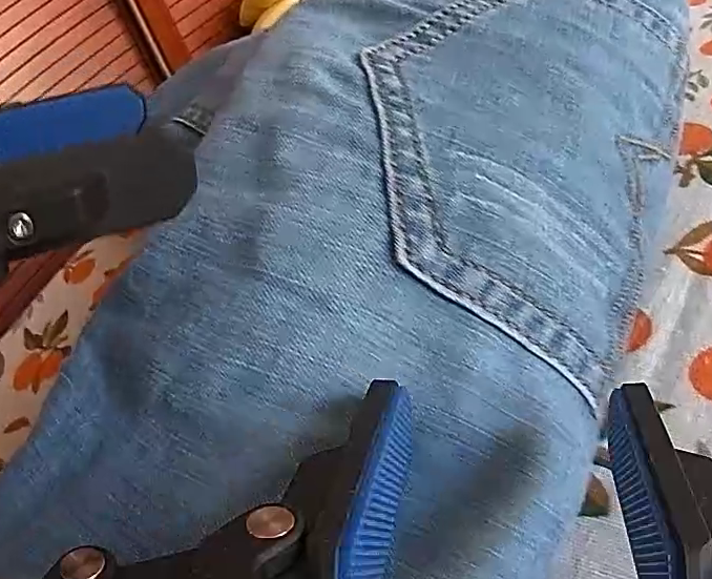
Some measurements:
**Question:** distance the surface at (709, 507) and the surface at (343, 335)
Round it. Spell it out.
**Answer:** eight centimetres

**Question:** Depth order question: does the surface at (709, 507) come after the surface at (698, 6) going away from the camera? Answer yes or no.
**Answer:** no

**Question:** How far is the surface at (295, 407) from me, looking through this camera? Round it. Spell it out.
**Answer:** thirteen centimetres

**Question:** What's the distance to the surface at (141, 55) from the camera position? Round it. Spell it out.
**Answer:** seventy-eight centimetres

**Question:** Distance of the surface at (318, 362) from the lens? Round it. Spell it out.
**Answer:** fourteen centimetres

